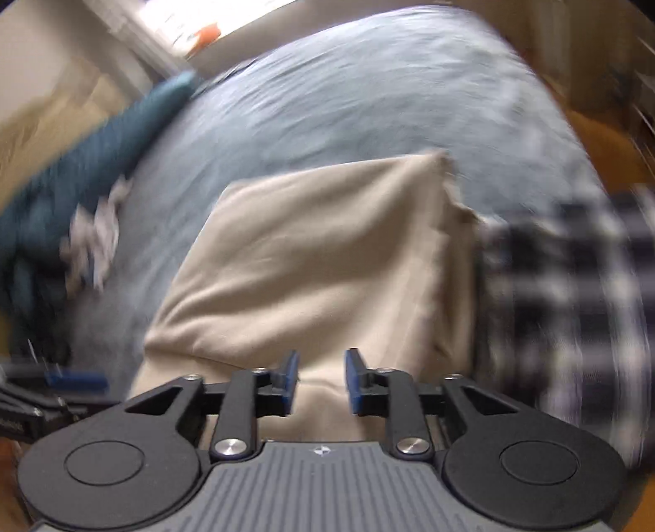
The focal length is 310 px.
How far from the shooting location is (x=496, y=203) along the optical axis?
1.320 ft

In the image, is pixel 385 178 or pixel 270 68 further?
pixel 270 68

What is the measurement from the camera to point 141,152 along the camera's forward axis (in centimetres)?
121.5

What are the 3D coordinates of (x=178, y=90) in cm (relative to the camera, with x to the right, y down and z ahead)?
(-76.5, -92.9, 131.3)

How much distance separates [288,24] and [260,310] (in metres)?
2.10

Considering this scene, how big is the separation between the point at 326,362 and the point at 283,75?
3.419 feet

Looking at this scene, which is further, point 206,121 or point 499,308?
point 206,121

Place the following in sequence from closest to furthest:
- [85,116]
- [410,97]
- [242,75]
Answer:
1. [410,97]
2. [242,75]
3. [85,116]

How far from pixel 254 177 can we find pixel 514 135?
537 millimetres

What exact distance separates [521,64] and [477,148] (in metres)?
0.40

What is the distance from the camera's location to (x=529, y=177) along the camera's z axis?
398 mm

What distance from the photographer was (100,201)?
3.439ft

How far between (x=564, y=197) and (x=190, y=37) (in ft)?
8.45

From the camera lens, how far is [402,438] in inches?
2.37

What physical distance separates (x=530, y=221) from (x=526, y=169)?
24.9 cm

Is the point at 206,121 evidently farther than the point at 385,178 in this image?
Yes

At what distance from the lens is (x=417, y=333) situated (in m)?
0.18

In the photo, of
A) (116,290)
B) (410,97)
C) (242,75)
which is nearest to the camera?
(410,97)

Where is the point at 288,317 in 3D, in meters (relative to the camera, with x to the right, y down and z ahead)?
(-0.026, 0.034, 0.207)

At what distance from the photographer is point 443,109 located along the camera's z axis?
531mm

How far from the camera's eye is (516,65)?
21.28 inches

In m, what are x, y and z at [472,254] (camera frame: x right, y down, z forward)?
(0.115, -0.011, 0.230)

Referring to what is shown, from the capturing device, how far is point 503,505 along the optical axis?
36mm
